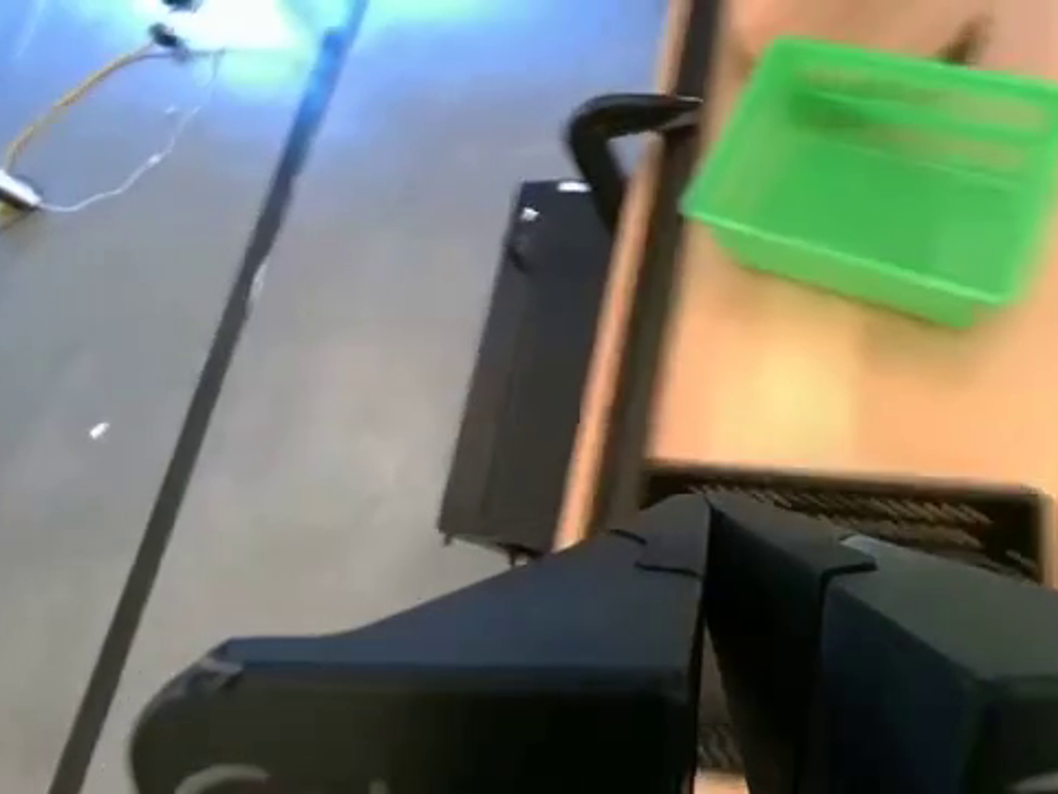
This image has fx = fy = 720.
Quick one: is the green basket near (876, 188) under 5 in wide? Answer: no
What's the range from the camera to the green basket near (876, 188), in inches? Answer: ~16.3 in
